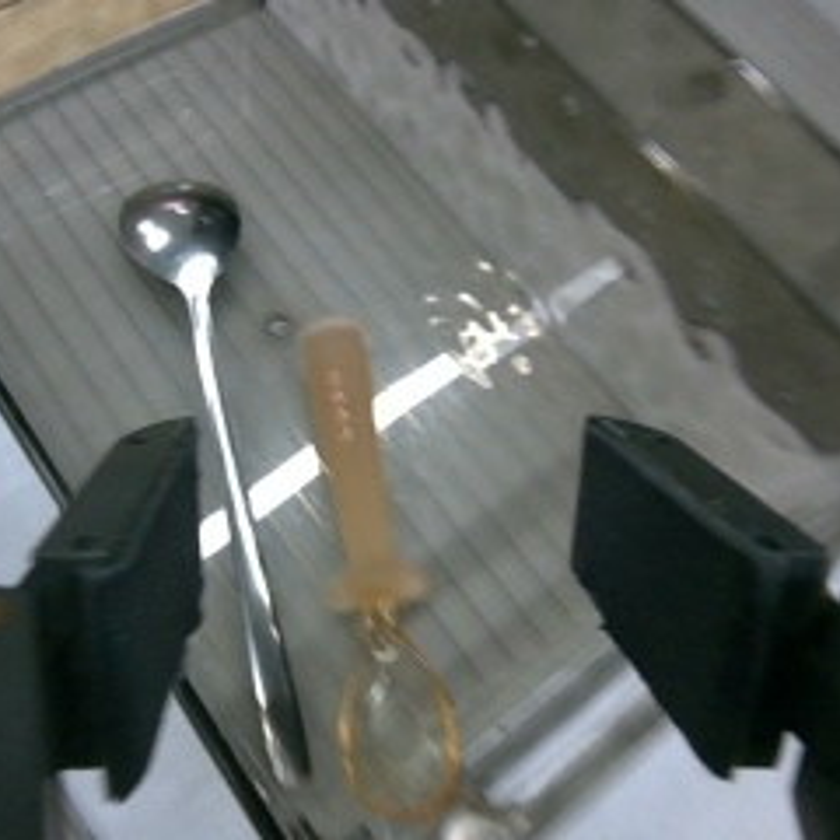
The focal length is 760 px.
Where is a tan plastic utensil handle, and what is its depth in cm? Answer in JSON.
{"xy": [383, 582], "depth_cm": 20.3}
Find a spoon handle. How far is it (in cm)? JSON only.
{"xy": [274, 691], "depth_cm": 19.4}
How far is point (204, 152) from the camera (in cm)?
25.7
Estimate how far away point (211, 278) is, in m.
0.231
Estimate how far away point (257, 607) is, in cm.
20.2
